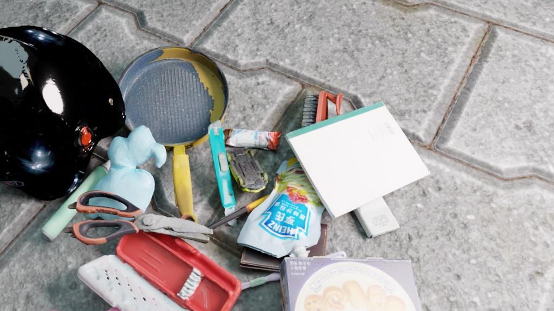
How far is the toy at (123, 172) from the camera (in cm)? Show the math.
Opposite edges: (145, 126), (108, 219)
Actual size ≈ 15.9 cm
Apparent size = √((145 − 108)² + (219 − 126)²) = 100 px
Focal length ≈ 500 px
Distance = focal length × actual size ÷ apparent size = 500 × 15.9 ÷ 100 = 79.5 cm
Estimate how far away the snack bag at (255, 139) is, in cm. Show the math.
Opposite edges: (224, 137), (279, 141)
Actual size ≈ 9.5 cm
Apparent size = √((279 − 224)² + (141 − 137)²) = 55 px
Distance = focal length × actual size ÷ apparent size = 500 × 9.5 ÷ 55 = 86.4 cm
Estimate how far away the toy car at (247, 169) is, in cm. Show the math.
Opposite edges: (230, 147), (257, 192)
Actual size ≈ 8.7 cm
Apparent size = √((257 − 230)² + (192 − 147)²) = 52 px
Distance = focal length × actual size ÷ apparent size = 500 × 8.7 ÷ 52 = 83.7 cm
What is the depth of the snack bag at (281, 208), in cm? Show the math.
Opposite edges: (296, 158), (240, 244)
Actual size ≈ 15.7 cm
Apparent size = √((296 − 240)² + (244 − 158)²) = 103 px
Distance = focal length × actual size ÷ apparent size = 500 × 15.7 ÷ 103 = 76.2 cm
